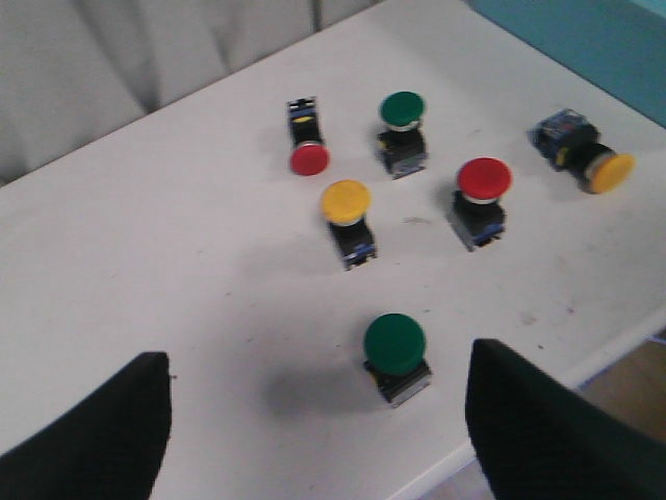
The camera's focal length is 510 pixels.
### Does the red buttons measure less than 8.2 cm from side to side?
yes

### What distance is the red buttons from the camera at? I need it in cm.
~47.2 cm

